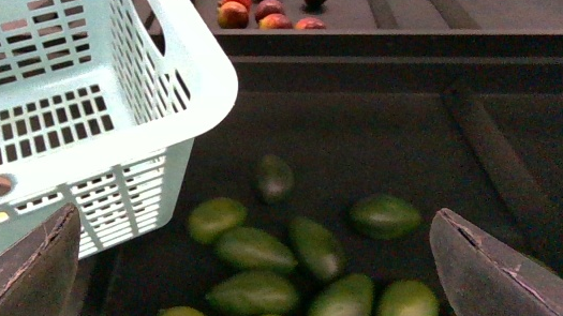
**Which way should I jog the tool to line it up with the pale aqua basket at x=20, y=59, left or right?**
Left, judging by the image.

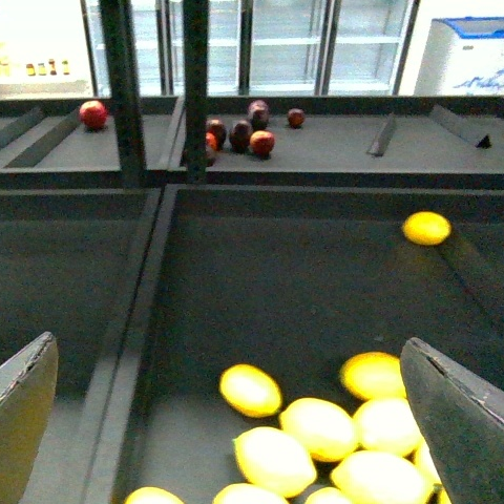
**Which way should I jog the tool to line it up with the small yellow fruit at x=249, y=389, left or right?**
Right, judging by the image.

